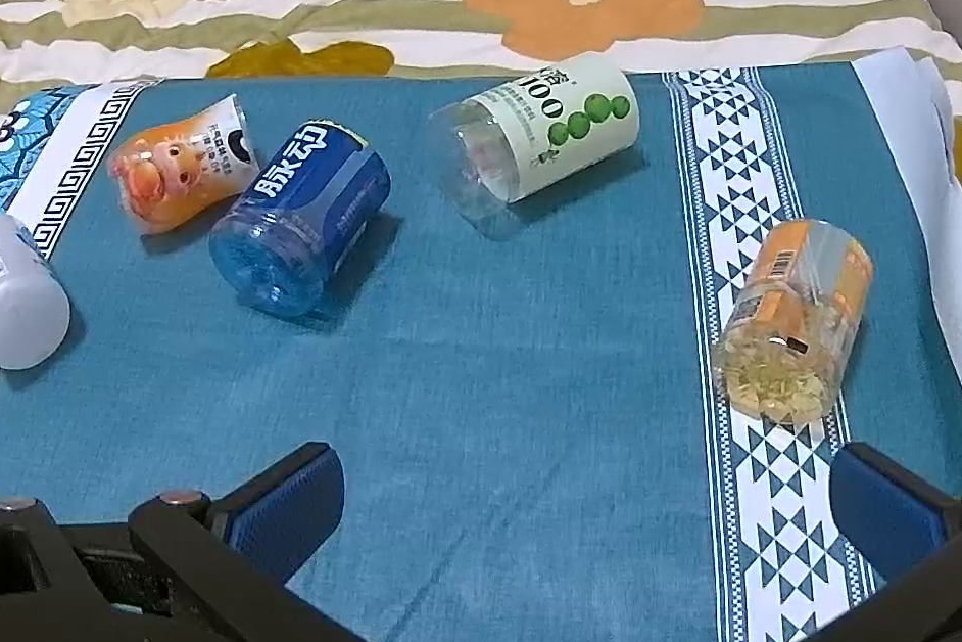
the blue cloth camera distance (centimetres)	35.7
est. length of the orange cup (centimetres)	9.6
